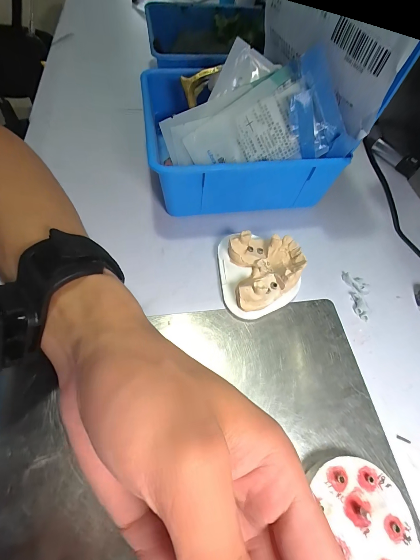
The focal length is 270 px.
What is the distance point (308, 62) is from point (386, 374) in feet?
0.752

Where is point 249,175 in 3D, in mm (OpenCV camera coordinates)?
(31, -82, 214)

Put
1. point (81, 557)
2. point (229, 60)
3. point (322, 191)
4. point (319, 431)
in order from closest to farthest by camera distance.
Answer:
point (81, 557), point (319, 431), point (229, 60), point (322, 191)

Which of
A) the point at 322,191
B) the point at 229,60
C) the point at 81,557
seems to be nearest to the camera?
the point at 81,557

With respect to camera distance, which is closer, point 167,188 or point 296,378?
point 296,378

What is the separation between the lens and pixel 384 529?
14.5cm

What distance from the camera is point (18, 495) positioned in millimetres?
153

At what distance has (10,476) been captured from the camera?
0.157 m

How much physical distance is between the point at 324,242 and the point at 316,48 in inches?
5.72

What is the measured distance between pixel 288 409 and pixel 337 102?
8.71 inches

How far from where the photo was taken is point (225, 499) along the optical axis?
0.083 meters

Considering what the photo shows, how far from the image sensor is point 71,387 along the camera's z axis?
124mm

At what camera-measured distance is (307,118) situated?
208mm

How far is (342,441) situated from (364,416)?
0.024 meters

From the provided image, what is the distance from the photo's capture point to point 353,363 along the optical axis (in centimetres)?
20.5

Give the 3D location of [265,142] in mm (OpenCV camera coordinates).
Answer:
(46, -115, 228)

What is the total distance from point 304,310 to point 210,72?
0.208m

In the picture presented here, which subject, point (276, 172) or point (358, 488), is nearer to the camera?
point (358, 488)

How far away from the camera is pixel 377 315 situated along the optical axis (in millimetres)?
225

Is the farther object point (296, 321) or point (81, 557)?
point (296, 321)

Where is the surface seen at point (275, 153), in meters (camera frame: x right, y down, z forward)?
(0.055, -0.107, 0.231)

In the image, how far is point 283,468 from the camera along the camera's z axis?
10.4cm

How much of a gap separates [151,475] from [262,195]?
21.9 cm
